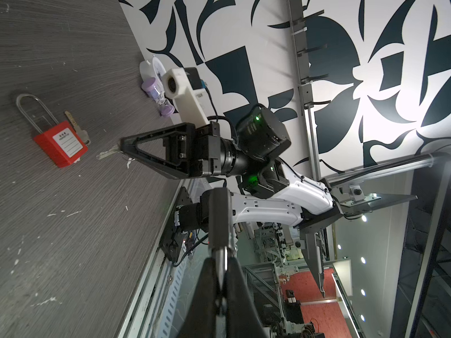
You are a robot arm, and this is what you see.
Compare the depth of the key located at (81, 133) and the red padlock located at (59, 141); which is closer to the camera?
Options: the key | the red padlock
the red padlock
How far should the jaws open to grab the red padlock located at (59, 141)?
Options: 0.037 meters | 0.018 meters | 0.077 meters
0.037 meters
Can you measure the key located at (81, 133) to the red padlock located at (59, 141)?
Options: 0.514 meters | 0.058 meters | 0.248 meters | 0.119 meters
0.058 meters
